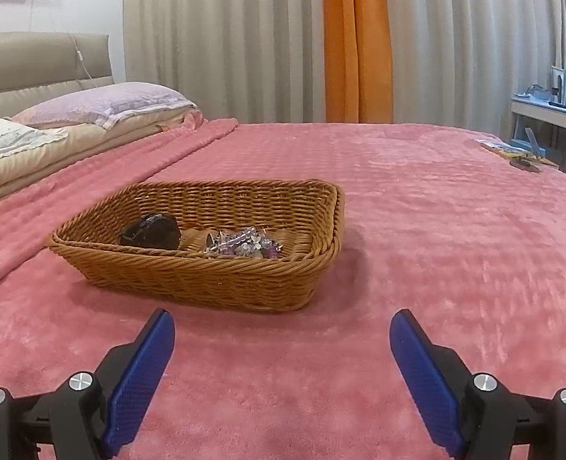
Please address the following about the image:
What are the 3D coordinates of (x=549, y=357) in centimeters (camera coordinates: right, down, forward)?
(20.1, 9.6, 17.5)

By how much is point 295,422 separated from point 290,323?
9.1cm

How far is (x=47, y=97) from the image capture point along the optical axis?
3.612 ft

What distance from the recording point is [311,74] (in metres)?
1.843

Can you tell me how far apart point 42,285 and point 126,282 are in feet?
0.419

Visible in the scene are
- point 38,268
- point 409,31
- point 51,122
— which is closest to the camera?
point 38,268

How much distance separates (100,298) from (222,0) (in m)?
2.087

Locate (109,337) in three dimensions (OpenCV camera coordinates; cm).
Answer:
(-14.2, 8.7, 23.4)

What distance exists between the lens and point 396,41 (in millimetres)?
1713

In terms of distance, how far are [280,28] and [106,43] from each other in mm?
1038

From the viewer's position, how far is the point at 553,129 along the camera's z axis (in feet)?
5.326

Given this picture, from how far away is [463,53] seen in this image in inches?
64.44

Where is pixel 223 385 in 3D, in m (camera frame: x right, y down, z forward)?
(-0.039, 0.101, 0.194)

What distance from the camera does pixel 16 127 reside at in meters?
0.557

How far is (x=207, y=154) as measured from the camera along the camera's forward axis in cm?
86.1

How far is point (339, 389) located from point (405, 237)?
0.226 metres

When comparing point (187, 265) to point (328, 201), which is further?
point (328, 201)

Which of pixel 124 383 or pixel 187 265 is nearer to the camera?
pixel 124 383

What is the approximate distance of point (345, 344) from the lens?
0.732ft

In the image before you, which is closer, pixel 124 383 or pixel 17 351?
pixel 124 383

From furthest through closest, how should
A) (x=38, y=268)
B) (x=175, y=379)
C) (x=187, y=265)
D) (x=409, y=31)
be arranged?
(x=409, y=31), (x=38, y=268), (x=187, y=265), (x=175, y=379)

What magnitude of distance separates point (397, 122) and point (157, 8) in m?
1.800

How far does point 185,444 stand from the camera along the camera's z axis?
151mm
